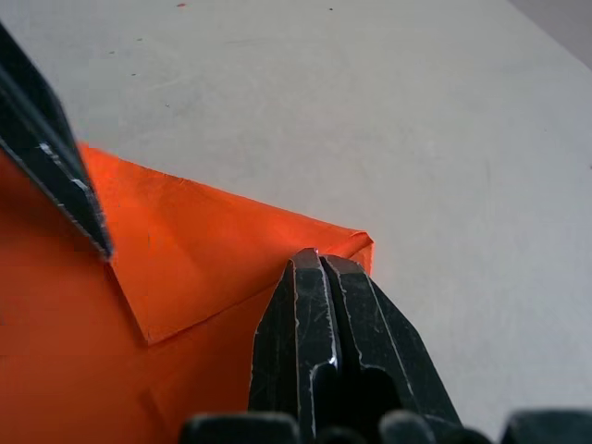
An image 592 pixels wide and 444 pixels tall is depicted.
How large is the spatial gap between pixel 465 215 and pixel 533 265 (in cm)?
2.8

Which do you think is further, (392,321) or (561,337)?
(561,337)

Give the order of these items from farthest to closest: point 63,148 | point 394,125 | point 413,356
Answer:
1. point 394,125
2. point 63,148
3. point 413,356

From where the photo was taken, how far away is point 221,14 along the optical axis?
176 mm

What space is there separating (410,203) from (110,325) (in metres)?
0.10

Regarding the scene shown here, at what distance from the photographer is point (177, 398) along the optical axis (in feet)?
0.27

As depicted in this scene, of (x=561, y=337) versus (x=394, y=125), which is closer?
(x=561, y=337)

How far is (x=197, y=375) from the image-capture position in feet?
0.28

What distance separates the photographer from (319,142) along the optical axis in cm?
14.2

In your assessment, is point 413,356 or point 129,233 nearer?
point 413,356

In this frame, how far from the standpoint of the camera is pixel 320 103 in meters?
0.15

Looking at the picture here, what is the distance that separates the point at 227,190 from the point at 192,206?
17mm

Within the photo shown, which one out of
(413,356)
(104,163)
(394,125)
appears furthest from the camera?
(394,125)

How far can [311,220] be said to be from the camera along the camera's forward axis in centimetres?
11.4

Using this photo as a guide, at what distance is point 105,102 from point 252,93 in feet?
0.19

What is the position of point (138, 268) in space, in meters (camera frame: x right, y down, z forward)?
(-0.043, 0.014, 0.098)

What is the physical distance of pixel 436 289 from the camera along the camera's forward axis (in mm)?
113

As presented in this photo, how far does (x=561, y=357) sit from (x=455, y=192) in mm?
63

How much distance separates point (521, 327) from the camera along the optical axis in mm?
110

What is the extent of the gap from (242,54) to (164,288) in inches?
4.56

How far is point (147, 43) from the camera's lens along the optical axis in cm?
15.8

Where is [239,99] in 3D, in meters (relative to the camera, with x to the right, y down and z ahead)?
(-0.023, -0.049, 0.148)

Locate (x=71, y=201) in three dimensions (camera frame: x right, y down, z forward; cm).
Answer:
(-5.5, -0.4, 8.9)
